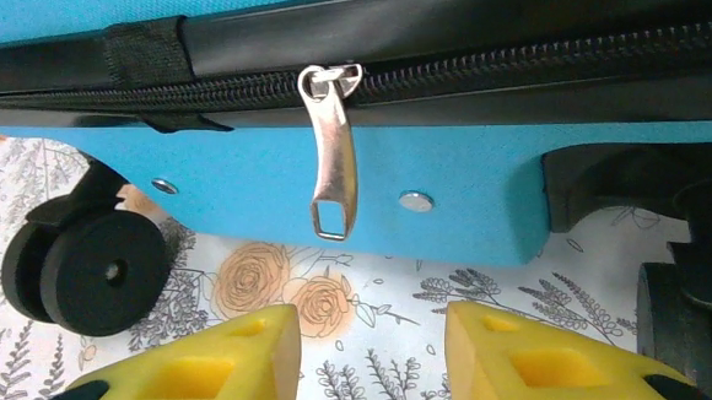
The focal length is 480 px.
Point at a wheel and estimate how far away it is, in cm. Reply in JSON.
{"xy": [106, 273], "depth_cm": 21.7}
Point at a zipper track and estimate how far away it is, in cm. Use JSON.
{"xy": [680, 47], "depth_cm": 7.3}
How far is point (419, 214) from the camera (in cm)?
14.5
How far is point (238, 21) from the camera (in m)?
0.099
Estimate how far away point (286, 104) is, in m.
0.105
